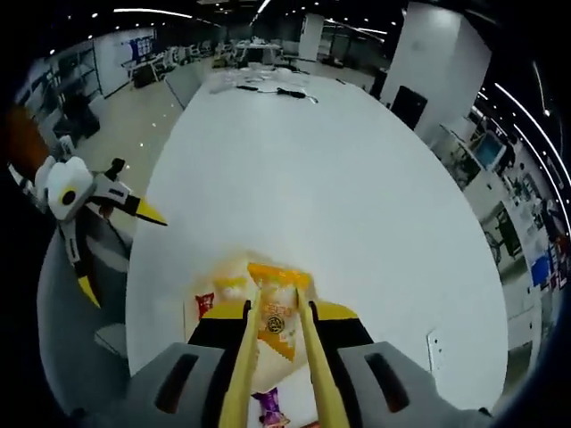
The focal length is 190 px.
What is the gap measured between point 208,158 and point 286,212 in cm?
25.9

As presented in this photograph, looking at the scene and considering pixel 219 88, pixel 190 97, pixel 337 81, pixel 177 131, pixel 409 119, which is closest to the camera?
pixel 177 131

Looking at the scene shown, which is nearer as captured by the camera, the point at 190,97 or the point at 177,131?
the point at 177,131

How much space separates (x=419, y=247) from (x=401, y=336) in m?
0.227

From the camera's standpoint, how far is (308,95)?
80.7cm

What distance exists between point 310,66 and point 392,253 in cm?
558.1

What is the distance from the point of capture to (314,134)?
0.573 metres

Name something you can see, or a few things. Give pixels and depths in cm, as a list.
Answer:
- tray (223, 267): 27.8 cm

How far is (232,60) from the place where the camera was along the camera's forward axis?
11.408ft

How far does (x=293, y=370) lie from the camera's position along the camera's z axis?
0.676 feet

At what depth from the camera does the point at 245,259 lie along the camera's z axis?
0.970ft

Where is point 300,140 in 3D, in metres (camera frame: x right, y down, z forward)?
(0.056, -0.238, 0.540)

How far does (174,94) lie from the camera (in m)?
0.578

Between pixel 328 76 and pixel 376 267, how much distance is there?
15.521 ft

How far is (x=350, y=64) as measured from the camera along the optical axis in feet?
13.082

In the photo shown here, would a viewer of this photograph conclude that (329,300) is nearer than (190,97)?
Yes

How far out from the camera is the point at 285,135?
1.799ft

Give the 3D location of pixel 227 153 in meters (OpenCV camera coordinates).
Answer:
(-0.143, -0.172, 0.467)
